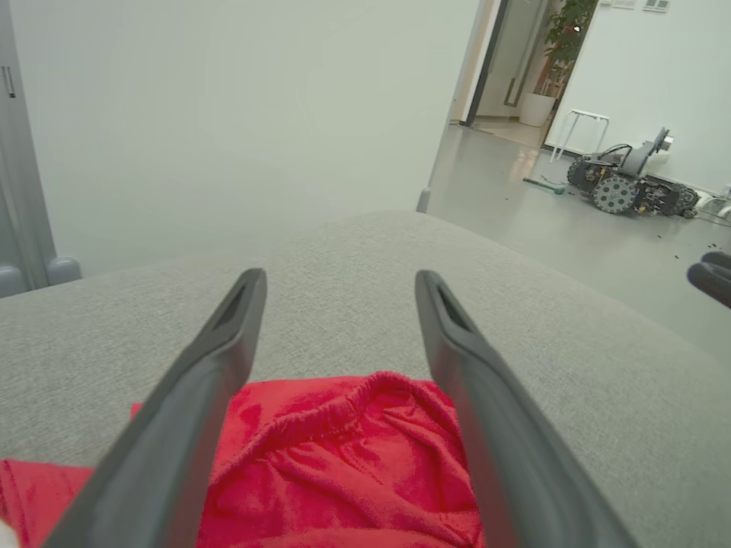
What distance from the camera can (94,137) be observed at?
468mm

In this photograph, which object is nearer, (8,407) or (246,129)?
(8,407)

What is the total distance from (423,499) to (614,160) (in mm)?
3249

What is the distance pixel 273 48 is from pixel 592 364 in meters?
0.622

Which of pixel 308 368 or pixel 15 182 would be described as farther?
pixel 15 182

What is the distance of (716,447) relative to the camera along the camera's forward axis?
292mm

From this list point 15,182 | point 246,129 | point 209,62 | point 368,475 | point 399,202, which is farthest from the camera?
point 399,202

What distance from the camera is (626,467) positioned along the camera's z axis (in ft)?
0.850

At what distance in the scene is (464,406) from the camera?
3.05 inches

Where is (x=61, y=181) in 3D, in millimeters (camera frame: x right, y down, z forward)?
(-416, -127, 464)

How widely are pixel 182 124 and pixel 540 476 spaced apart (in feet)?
2.074

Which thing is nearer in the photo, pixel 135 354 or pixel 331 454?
pixel 331 454

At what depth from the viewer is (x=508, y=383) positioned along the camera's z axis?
0.243 ft

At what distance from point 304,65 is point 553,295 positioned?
0.552 m

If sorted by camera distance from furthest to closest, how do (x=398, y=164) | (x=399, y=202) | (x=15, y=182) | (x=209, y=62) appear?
(x=399, y=202) → (x=398, y=164) → (x=209, y=62) → (x=15, y=182)

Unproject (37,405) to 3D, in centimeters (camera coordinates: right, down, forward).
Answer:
(-18.1, 7.3, 18.8)

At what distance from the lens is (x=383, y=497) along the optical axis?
0.521 ft

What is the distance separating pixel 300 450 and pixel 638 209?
3314 mm

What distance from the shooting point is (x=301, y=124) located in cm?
70.3

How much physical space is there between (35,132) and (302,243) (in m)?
0.370

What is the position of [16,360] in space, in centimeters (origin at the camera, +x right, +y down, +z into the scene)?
(-21.8, 5.5, 21.0)

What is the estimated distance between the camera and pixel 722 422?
31.4 centimetres

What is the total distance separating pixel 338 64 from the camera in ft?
2.293
